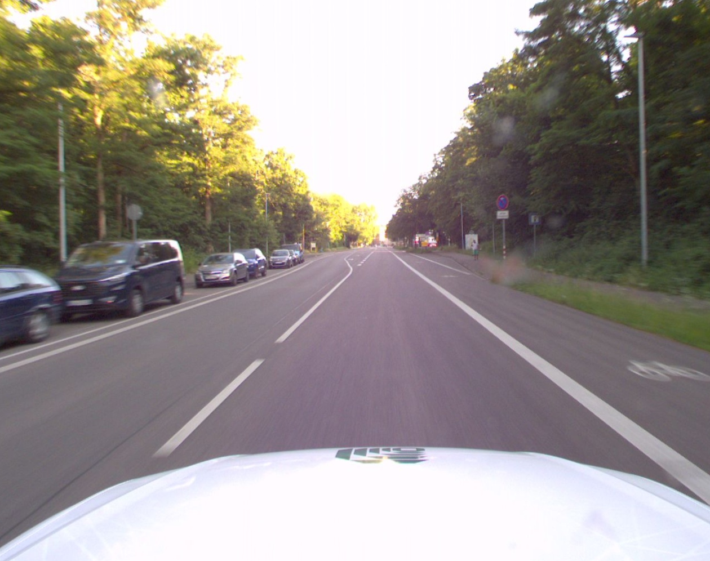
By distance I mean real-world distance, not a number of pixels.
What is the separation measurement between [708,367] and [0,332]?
10639mm

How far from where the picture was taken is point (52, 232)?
24.3m

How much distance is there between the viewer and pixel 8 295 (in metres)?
9.68

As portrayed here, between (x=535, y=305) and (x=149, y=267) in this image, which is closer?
(x=535, y=305)

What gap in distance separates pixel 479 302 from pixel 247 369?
8.76 metres

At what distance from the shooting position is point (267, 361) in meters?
7.48

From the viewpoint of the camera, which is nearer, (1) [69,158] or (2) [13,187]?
(2) [13,187]

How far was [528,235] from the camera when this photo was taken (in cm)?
3642

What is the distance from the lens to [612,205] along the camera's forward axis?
25.1 metres

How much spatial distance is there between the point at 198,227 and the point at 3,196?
74.8 ft

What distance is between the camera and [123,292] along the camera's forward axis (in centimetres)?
1330

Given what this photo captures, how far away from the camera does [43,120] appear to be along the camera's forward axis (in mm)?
19000

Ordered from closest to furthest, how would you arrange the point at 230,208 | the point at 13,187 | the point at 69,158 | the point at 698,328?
the point at 698,328, the point at 13,187, the point at 69,158, the point at 230,208

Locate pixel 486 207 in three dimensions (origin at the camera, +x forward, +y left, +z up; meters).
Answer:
(36.87, -9.05, 5.00)

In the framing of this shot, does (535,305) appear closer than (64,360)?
No

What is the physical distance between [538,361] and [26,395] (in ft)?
20.1

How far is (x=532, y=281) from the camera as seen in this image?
16.7 m

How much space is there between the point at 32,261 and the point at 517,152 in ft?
86.8

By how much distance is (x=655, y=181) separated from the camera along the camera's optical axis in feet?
77.8

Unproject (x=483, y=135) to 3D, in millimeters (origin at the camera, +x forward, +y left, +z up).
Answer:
(34240, -8238, 9249)

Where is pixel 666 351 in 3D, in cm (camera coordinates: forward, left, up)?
(780, -448, -99)

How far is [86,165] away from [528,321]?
2723 centimetres

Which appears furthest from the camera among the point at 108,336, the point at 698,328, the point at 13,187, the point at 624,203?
the point at 624,203
